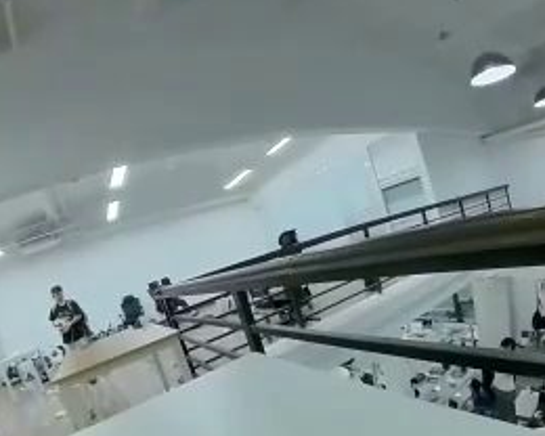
[request] Along the viewing direction, how far away is the spot at pixel (x=313, y=409)?
[reply] 1.6ft
[request] Estimate depth: the spot at pixel (x=386, y=162).
[reply] 19.0ft
[request] how far the spot at pixel (x=430, y=72) from the spot at pixel (x=156, y=271)
[reply] 19.1ft
[request] Estimate depth: the spot at pixel (x=307, y=191).
[reply] 21.2ft
[request] Given the spot at pixel (x=156, y=271) and the spot at pixel (x=430, y=72), return the one closer to the camera.
[reply] the spot at pixel (x=430, y=72)
